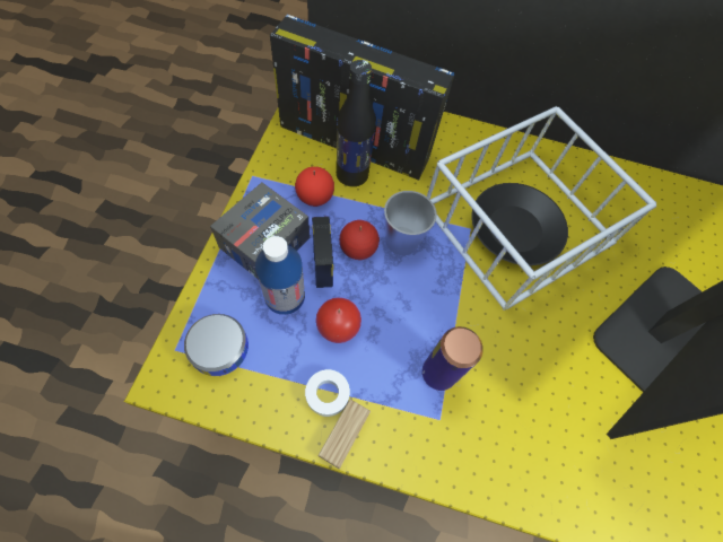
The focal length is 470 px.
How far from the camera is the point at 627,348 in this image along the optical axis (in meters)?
0.720

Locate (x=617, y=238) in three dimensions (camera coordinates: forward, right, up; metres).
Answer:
(0.799, 0.439, 0.055)

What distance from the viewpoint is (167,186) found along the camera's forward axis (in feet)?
5.110

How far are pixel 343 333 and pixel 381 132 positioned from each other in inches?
13.90

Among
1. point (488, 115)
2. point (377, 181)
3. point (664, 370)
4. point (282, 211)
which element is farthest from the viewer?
point (488, 115)

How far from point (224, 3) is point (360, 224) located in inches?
69.39

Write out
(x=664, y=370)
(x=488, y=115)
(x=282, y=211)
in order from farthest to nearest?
(x=488, y=115) > (x=282, y=211) > (x=664, y=370)

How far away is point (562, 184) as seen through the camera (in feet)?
2.807

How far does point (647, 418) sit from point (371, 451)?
33.7cm

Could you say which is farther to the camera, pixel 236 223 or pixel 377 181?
pixel 377 181

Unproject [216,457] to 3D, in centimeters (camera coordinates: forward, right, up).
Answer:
(119.6, -37.3, -48.0)

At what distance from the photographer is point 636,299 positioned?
0.760 meters

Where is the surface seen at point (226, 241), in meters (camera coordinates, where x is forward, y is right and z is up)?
(0.697, -0.202, 0.045)

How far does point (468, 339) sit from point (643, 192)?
15.46 inches

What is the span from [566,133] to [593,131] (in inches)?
2.11

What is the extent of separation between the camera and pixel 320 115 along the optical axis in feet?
2.669

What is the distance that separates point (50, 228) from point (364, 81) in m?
1.278

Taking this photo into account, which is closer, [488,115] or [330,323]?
[330,323]

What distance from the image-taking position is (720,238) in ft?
2.752

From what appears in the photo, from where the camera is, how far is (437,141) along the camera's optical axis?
2.940ft

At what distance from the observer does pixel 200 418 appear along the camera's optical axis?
0.640 meters

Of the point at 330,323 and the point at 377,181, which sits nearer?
the point at 330,323

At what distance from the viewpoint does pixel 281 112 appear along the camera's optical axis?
33.36 inches
